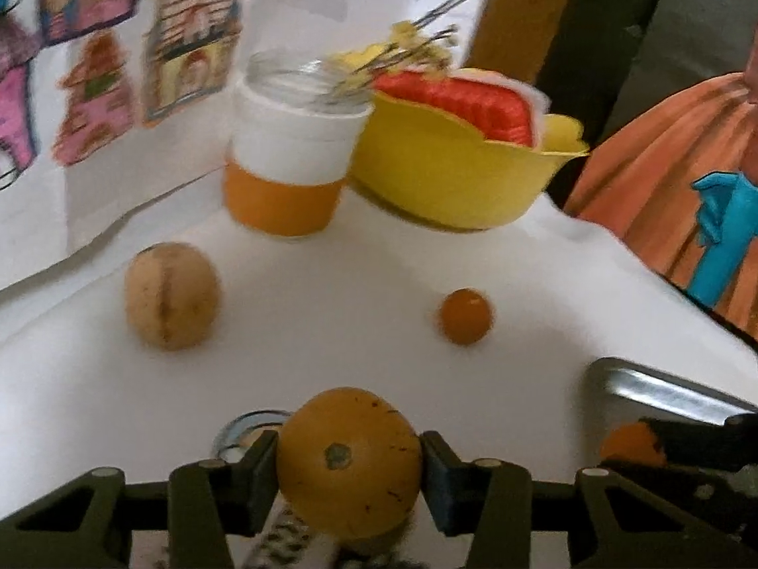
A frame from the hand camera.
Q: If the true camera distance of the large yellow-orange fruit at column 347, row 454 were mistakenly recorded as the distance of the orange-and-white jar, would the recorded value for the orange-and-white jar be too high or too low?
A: too low
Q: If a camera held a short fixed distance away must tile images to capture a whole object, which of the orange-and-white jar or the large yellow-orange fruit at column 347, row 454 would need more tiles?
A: the orange-and-white jar
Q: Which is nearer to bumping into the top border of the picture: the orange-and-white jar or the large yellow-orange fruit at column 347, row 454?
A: the orange-and-white jar
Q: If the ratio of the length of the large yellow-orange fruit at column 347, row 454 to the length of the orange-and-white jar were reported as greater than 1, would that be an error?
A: yes
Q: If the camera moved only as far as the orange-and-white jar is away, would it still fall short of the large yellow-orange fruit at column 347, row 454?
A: no
